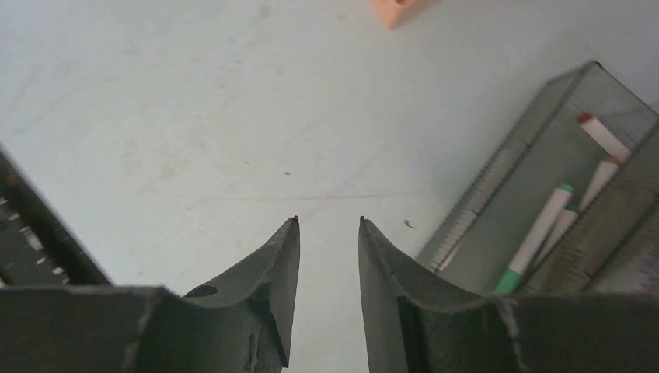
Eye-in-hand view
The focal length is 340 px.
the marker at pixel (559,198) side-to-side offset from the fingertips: Right by 8.2 in
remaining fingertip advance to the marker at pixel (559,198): 3.9 in
